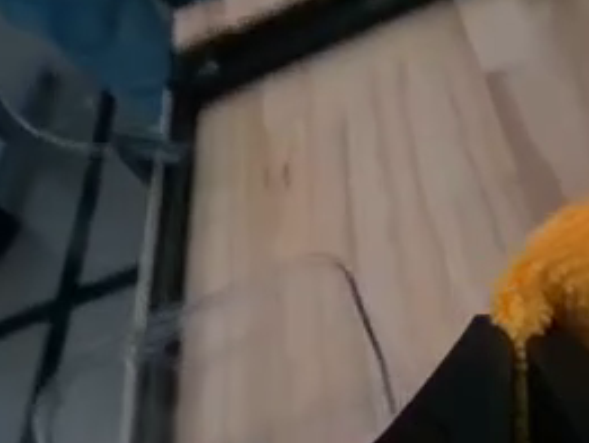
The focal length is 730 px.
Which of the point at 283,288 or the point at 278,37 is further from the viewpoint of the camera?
the point at 278,37

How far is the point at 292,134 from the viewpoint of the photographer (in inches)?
23.82

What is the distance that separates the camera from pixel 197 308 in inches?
20.79

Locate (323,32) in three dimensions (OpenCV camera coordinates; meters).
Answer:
(0.029, -0.167, 0.662)

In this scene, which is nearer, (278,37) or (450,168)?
(450,168)

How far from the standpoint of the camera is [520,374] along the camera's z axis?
0.279 ft

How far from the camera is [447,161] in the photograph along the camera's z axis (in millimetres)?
494

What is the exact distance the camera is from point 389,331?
42.9 centimetres

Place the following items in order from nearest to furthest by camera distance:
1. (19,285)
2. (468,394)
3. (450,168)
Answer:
(468,394)
(450,168)
(19,285)

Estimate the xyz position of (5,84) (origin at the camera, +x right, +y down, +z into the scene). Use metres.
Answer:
(-1.102, -0.537, 3.200)

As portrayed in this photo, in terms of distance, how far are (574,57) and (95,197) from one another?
226.4 cm

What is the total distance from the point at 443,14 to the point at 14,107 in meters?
2.73

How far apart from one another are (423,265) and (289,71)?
0.28 meters

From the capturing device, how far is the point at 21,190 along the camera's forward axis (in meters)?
2.87

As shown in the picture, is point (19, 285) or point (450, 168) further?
point (19, 285)

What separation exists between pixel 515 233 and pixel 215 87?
0.36 metres

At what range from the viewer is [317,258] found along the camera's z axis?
499 mm

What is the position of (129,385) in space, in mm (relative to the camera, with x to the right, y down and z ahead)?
(-101, 105, 500)

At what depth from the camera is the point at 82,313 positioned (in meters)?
2.23

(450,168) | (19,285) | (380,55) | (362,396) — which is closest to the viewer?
(362,396)

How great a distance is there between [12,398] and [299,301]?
1.86m

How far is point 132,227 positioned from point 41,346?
1.384 feet

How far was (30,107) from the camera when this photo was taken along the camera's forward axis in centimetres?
320.9
